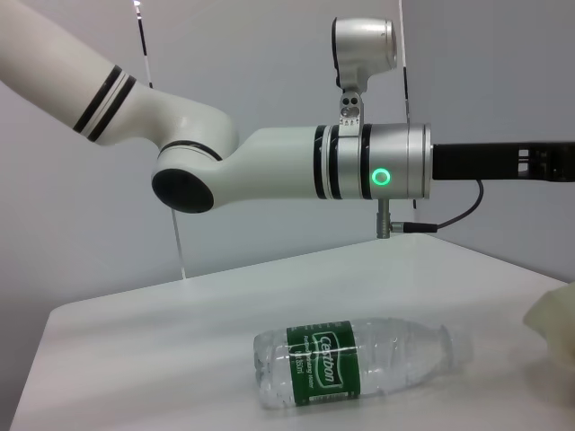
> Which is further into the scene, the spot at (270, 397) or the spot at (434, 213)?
The spot at (434, 213)
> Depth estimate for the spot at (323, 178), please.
39.1 cm
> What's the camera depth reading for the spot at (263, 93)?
84.8 cm
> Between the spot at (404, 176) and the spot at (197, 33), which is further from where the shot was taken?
The spot at (197, 33)
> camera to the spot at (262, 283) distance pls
77.8 cm
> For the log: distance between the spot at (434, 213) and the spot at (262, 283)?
31.3 cm
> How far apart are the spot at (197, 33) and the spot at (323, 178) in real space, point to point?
51.0 cm
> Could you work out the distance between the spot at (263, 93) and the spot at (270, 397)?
53.2 cm
